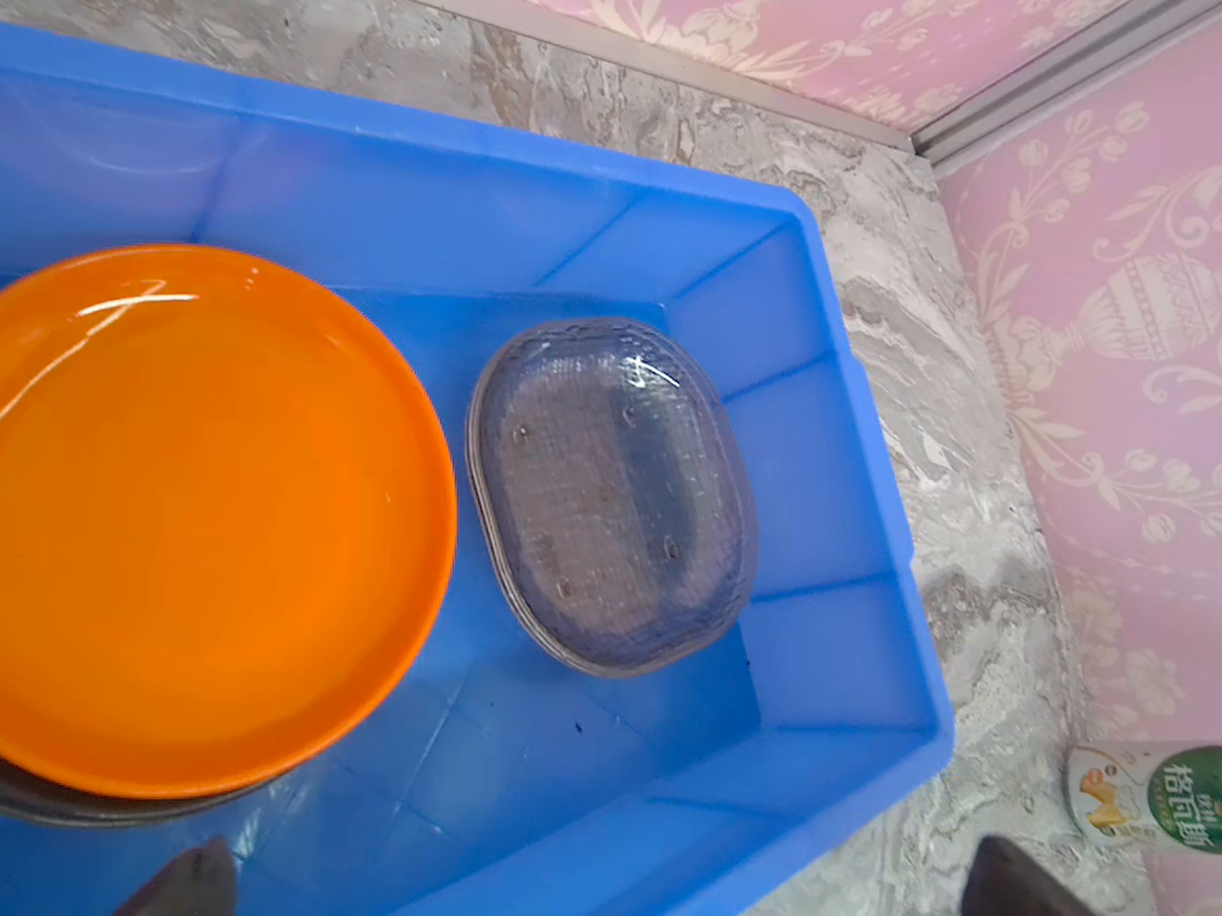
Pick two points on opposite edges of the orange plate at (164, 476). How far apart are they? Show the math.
Real span: about 14.5 cm
Opposite edges: (161, 246), (161, 797)
Span in pixels = 797 - 246 = 551 px
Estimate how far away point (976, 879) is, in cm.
9.3
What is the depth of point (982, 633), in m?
0.553
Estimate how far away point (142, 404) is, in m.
0.231
